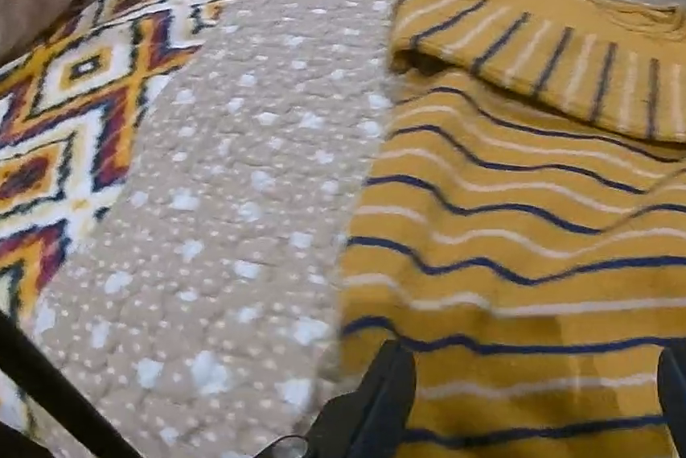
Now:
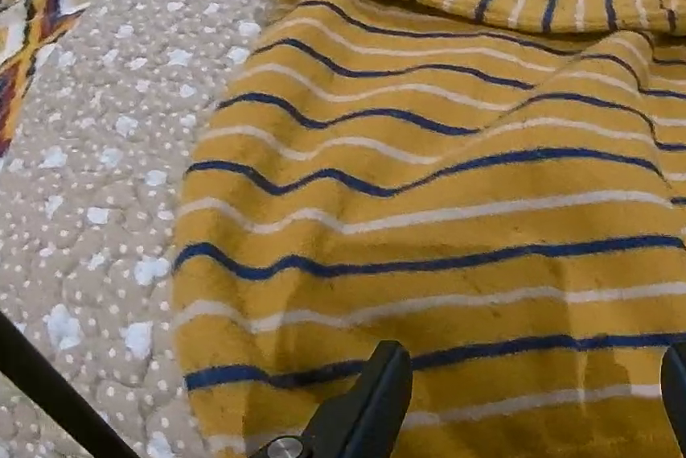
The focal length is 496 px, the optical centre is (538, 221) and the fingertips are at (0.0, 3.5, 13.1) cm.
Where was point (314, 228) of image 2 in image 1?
[473, 310]
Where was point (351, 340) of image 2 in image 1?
[507, 410]
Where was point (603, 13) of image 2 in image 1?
out of view
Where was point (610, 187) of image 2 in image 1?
out of view
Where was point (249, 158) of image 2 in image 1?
[409, 239]
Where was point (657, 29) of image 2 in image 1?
out of view
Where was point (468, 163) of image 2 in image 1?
[601, 264]
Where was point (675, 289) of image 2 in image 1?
out of view
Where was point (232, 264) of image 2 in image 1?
[401, 336]
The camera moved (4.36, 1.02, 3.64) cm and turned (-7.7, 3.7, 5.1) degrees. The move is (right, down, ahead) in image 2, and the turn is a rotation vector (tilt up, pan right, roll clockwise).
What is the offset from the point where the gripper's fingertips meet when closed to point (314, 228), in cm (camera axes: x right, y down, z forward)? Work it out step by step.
In image 1: (473, 310)
Lens distortion: too large to triangulate
Depth ~ 16.6 cm
Right of the camera ~ -8.1 cm
Down from the camera ~ 0.2 cm
Offset = (right, down, depth) - fingertips = (-8.1, 0.2, 16.6) - (0.0, 3.5, 13.1) = (-8.1, -3.3, 3.5) cm
Would the fingertips close on that exact spot? no
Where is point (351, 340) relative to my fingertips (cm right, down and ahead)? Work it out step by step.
In image 1: (507, 410)
Lens distortion: too large to triangulate
Depth ~ 15.2 cm
Right of the camera ~ -6.2 cm
Down from the camera ~ 3.9 cm
Offset = (right, down, depth) - fingertips = (-6.2, 3.9, 15.2) - (0.0, 3.5, 13.1) = (-6.2, 0.4, 2.1) cm
Would the fingertips close on that exact spot? no
